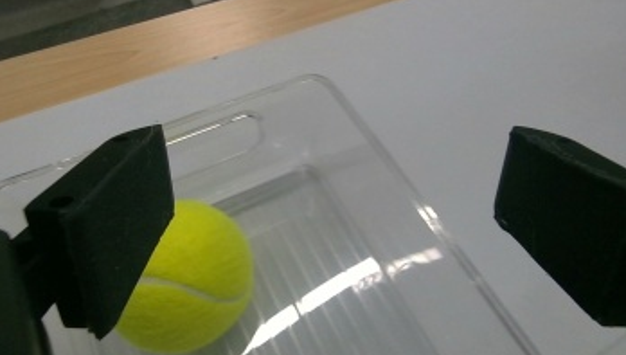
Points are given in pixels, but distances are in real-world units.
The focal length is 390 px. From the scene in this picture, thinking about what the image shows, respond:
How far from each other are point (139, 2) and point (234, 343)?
5.141 ft

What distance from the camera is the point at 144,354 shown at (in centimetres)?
18.1

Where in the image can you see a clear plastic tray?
[396, 235]

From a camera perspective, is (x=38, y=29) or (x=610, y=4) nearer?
(x=610, y=4)

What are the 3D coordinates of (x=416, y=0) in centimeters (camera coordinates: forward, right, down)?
(36.3, 9.6, -16.4)

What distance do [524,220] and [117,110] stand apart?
0.274m

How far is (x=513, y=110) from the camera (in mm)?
288

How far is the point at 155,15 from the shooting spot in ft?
4.589

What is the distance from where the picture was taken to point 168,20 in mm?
369

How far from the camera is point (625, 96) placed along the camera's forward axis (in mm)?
305

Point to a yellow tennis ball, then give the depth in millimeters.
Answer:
(195, 280), 153 millimeters

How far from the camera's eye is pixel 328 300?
20.1 centimetres

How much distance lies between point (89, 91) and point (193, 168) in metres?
0.144

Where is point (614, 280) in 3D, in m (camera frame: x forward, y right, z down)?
(0.068, 0.053, 0.018)

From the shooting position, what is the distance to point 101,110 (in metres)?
0.278

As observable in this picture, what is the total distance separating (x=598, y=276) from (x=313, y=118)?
0.219m

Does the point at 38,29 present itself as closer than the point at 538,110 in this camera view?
No

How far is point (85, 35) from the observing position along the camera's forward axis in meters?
1.317

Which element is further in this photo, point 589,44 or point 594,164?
point 589,44
